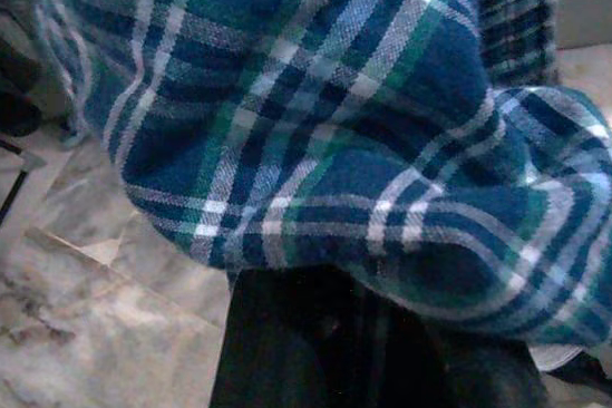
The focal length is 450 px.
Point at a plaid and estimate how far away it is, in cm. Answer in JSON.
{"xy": [281, 74], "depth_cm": 5.8}
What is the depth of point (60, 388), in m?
0.815
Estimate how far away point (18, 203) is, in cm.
112.1
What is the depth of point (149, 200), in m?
0.062
